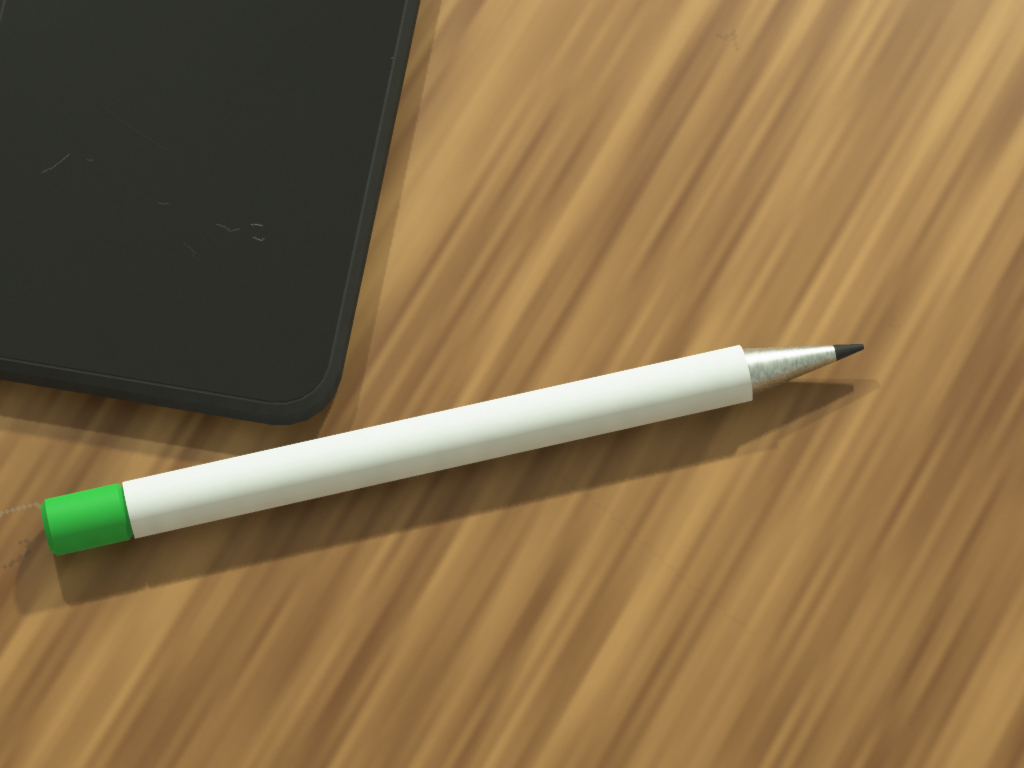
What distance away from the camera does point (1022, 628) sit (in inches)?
23.20

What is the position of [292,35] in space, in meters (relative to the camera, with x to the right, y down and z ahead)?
(-0.040, -0.064, 0.621)

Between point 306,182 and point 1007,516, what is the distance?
13.8 centimetres

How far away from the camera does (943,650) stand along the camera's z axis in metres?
0.588

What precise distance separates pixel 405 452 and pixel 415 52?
0.270 ft

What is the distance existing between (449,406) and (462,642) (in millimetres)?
44

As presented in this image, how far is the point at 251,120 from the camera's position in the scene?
0.615 meters

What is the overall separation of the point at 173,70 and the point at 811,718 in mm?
165

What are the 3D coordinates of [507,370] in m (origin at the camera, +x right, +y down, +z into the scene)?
(-0.001, -0.002, 0.607)

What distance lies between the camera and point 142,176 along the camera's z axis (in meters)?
0.611

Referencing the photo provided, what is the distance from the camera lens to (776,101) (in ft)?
2.050

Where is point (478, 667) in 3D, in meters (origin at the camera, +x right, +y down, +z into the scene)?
(-0.006, 0.049, 0.587)

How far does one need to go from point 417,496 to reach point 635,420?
0.041m

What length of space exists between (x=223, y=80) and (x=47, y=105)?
3.2 cm

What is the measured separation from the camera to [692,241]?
24.22 inches

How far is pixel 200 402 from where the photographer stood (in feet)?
1.960

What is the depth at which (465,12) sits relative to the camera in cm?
63.2

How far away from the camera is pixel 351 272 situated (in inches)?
23.81
